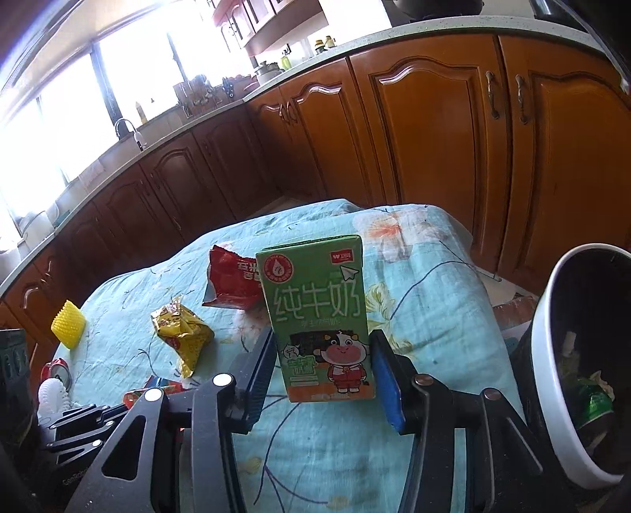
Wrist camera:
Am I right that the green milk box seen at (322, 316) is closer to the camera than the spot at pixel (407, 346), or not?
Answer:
yes
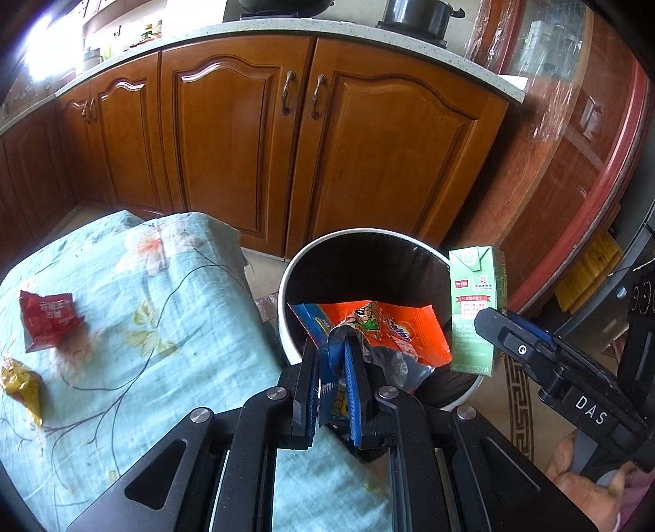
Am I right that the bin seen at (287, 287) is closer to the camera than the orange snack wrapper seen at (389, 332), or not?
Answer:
no
